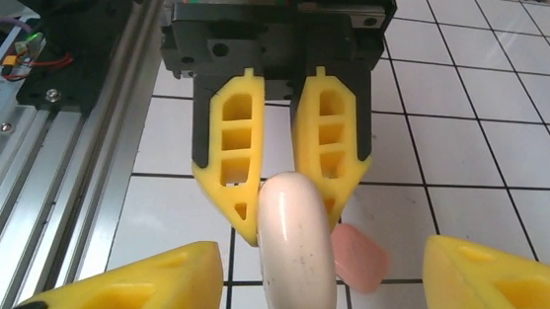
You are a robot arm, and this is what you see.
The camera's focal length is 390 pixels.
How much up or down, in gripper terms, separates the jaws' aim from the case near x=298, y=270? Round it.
down: 0.02m
